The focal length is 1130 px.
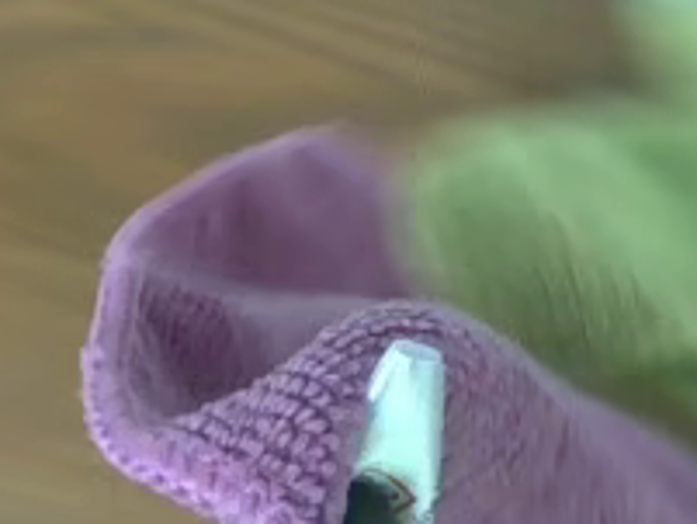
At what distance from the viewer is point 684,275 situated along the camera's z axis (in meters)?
0.39

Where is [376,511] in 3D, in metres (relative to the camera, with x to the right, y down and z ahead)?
(0.002, 0.019, 0.089)

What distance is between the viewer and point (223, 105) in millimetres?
430

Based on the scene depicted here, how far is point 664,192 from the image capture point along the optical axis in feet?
1.31

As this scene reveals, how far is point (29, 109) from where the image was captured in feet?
1.40

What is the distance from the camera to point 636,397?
0.38m

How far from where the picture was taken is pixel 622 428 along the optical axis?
1.223ft

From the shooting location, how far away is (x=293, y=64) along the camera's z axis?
1.432 feet

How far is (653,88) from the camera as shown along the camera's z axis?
43.7 centimetres

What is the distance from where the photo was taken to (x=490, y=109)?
433 mm

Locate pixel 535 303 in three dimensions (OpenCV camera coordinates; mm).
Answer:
(64, 14, 393)

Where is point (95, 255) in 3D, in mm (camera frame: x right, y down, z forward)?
(-93, -3, 412)

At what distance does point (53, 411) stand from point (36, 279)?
0.05 m
